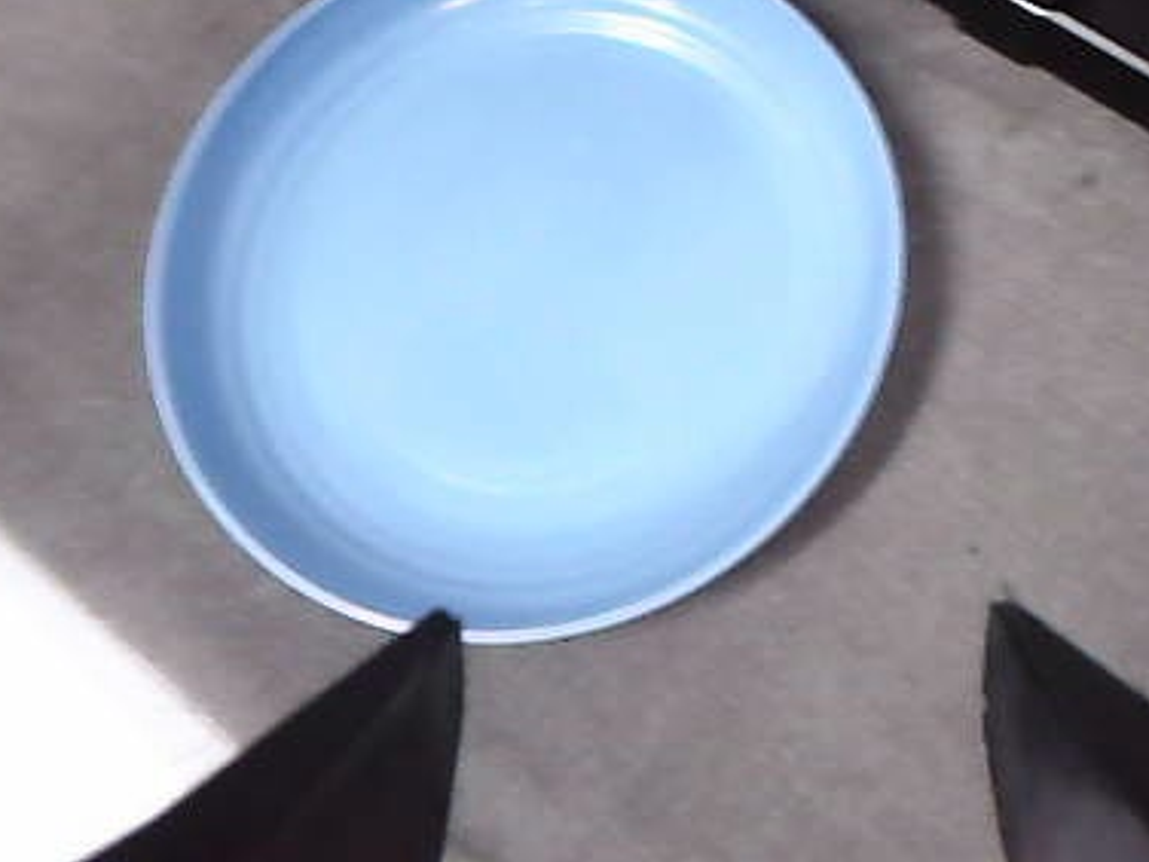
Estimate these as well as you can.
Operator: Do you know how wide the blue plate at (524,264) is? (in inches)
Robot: 7.8 in, roughly.
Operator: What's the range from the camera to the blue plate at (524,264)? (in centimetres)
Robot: Close to 38.1 cm.
